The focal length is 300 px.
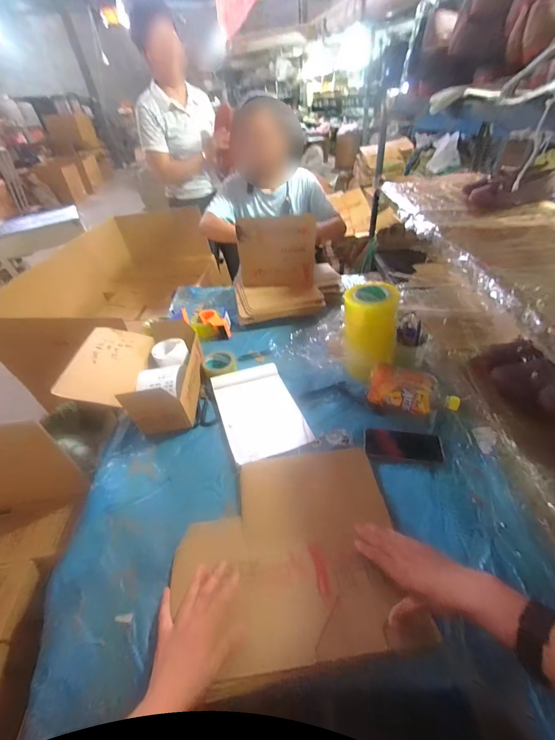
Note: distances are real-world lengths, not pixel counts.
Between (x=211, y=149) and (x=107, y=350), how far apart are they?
4.516 ft

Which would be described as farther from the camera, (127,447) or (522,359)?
(522,359)

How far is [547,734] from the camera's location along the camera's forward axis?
37.2cm

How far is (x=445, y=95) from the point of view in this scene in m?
0.70

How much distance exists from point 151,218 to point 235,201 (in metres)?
0.83

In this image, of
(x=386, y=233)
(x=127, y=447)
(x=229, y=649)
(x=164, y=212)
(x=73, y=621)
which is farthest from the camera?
(x=164, y=212)

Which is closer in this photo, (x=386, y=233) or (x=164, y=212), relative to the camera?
(x=386, y=233)

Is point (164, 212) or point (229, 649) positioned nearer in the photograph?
point (229, 649)

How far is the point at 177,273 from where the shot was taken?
196.4 centimetres

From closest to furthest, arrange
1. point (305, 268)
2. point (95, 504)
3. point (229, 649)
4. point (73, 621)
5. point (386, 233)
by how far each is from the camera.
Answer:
point (229, 649)
point (73, 621)
point (95, 504)
point (305, 268)
point (386, 233)

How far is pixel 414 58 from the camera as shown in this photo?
2.926 ft

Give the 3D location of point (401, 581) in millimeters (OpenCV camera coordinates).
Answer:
(189, 323, 455)

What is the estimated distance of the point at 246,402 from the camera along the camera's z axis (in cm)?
79.9

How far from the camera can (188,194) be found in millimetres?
1713

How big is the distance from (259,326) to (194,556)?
2.461 feet

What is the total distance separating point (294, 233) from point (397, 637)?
1075 mm

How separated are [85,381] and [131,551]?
374mm

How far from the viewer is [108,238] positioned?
177.8 centimetres

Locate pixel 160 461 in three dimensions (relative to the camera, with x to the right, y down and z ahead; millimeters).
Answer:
(-264, 206, 673)

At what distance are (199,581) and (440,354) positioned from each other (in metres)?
0.84

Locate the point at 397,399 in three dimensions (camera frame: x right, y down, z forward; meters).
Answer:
(0.295, 0.073, 0.733)

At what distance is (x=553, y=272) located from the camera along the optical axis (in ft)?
2.12

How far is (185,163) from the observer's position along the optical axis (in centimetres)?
160.6
